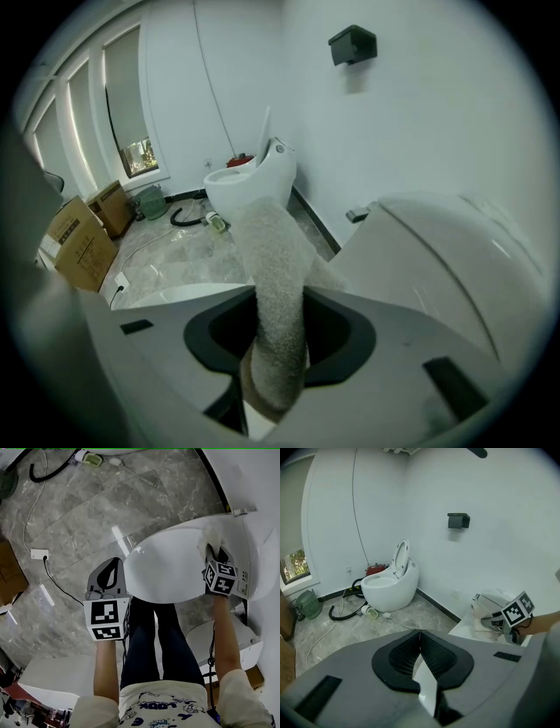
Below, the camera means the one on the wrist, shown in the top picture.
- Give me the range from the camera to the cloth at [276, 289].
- ~81 millimetres.
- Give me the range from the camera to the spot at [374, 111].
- ~344 millimetres.
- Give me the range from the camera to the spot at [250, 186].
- ~772 millimetres.
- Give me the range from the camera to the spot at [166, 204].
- ~1314 millimetres.
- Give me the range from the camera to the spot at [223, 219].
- ~1018 millimetres.
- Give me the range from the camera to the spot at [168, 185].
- ~1365 millimetres.
